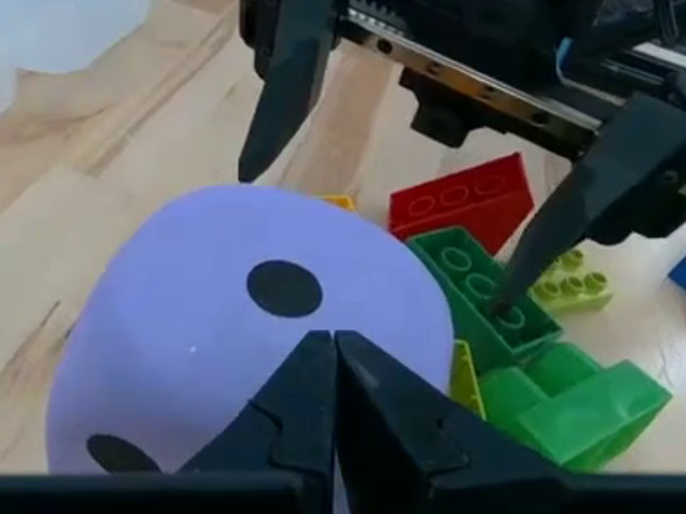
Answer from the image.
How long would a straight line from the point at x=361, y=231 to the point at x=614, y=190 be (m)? 0.084 m
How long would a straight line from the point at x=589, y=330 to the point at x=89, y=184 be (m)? 0.236 m
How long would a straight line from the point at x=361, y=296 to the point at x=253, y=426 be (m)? 0.060 m
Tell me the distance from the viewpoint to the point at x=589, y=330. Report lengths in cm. 27.9 cm
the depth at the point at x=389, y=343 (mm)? 119 mm
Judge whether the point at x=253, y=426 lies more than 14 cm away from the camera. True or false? false
